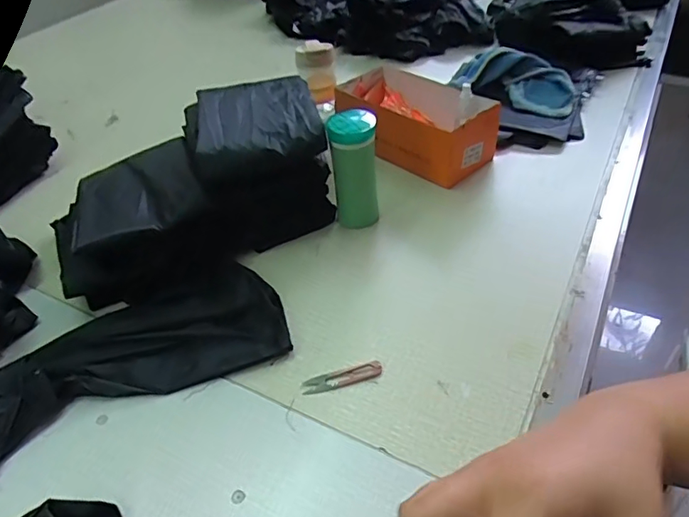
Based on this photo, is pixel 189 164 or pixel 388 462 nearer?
pixel 388 462

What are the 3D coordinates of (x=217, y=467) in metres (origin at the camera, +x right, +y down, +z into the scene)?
(-0.145, 0.239, 0.581)

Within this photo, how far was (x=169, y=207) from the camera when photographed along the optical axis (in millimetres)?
747

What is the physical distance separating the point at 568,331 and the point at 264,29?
4.775ft

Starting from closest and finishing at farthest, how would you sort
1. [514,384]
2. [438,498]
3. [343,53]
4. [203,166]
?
[438,498] < [514,384] < [203,166] < [343,53]

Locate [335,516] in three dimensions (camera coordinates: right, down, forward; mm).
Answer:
(-10, 270, 532)

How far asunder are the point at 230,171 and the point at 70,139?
0.748m

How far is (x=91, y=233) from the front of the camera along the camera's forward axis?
72.2cm

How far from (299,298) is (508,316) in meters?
0.312

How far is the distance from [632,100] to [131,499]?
1.458m

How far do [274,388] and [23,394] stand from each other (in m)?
0.324

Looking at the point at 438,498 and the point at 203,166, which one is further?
the point at 203,166

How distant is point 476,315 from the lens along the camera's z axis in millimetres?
757

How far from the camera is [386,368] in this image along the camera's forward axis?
0.659m

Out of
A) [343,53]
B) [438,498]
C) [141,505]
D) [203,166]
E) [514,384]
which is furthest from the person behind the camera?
[343,53]

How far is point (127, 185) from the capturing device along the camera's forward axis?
0.816 meters

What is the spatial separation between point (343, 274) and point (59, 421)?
43.7cm

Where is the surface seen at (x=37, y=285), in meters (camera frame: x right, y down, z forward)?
(-0.512, 0.046, 0.847)

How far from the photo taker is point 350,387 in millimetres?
645

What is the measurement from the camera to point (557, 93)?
1.215m

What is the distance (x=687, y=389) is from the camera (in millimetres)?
283

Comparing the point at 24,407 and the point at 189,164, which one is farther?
the point at 189,164

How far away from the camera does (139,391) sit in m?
0.659
